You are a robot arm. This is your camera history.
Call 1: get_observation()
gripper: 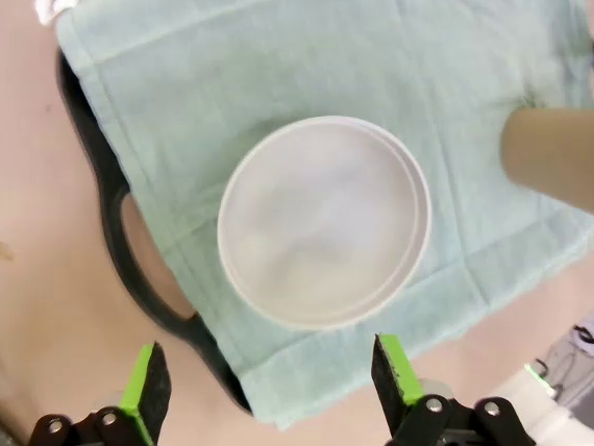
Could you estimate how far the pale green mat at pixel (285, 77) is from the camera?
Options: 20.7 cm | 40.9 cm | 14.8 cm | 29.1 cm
20.7 cm

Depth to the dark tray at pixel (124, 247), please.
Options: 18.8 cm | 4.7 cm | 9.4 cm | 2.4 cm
18.8 cm

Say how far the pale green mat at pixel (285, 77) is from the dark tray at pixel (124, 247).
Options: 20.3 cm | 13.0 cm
13.0 cm

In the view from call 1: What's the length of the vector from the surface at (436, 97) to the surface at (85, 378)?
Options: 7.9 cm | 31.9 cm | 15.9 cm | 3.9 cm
31.9 cm

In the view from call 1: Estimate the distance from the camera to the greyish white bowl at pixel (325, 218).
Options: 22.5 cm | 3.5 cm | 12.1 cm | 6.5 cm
22.5 cm

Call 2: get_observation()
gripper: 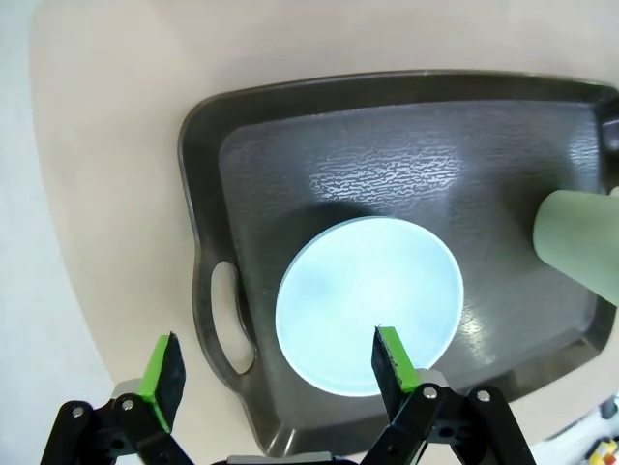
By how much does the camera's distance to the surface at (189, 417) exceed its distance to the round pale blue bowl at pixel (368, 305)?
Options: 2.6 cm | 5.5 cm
5.5 cm

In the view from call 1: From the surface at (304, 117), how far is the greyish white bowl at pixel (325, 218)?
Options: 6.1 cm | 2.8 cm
6.1 cm

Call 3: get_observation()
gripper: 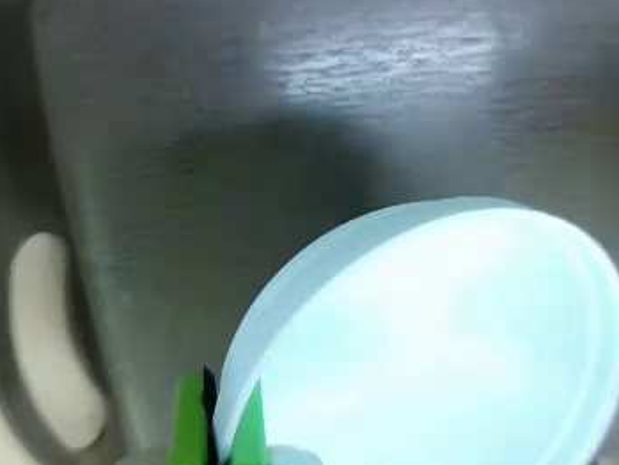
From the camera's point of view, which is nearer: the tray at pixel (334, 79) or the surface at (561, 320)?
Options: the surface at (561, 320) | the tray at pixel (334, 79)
the surface at (561, 320)

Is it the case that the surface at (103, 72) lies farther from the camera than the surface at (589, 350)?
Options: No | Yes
Yes

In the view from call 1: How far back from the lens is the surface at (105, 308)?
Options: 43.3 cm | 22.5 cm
22.5 cm

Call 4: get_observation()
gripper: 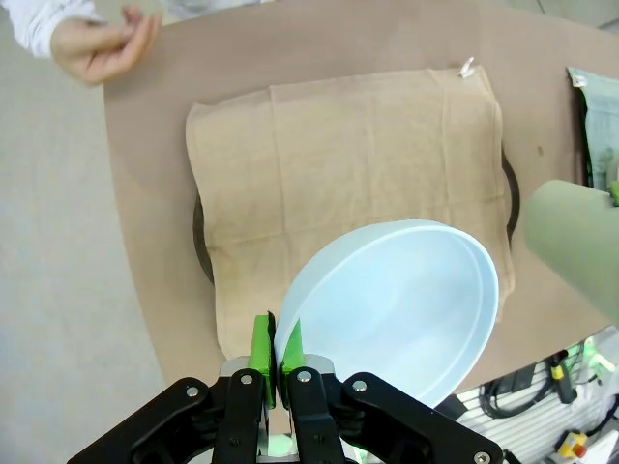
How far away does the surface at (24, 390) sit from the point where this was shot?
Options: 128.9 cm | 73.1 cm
128.9 cm

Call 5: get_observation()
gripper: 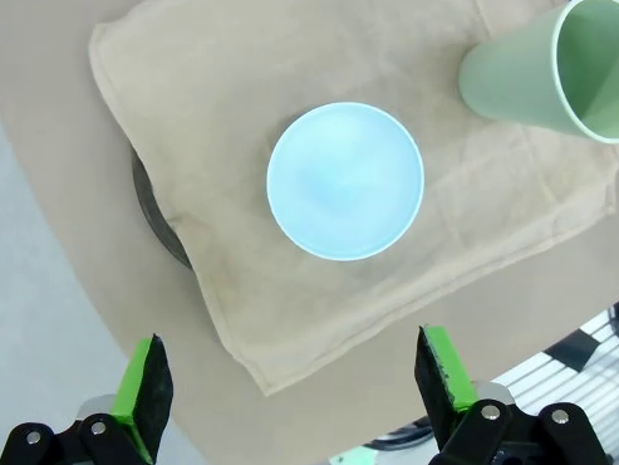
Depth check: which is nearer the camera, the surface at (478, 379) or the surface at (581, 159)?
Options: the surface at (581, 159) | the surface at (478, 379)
the surface at (581, 159)

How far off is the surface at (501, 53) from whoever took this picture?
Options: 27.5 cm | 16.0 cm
27.5 cm

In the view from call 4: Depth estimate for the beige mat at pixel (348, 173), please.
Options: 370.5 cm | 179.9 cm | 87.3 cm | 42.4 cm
42.4 cm

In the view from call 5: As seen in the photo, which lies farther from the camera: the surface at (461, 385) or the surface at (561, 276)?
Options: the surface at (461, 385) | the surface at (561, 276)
the surface at (561, 276)

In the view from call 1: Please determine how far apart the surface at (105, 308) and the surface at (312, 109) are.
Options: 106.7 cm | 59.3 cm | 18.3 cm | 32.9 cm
18.3 cm

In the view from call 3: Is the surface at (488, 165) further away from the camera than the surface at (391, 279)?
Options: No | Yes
Yes

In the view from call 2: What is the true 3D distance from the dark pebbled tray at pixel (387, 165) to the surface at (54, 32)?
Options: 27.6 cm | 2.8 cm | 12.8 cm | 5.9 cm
27.6 cm

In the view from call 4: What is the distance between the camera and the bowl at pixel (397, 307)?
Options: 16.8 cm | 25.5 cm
16.8 cm

